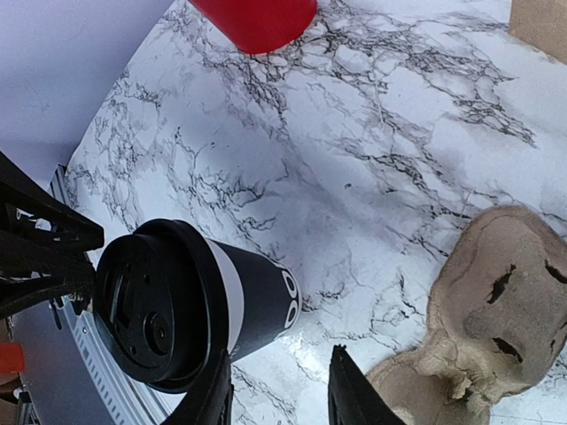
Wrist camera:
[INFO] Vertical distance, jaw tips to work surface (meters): 0.118
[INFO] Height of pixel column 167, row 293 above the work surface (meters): 0.127
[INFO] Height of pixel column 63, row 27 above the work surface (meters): 0.130
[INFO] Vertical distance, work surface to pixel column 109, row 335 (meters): 0.123
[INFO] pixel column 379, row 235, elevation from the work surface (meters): 0.000
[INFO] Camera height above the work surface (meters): 0.209
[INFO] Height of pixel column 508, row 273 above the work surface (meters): 0.047
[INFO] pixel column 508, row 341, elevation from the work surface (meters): 0.049
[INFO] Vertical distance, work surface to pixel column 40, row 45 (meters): 0.148
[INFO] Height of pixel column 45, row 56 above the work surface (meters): 0.130
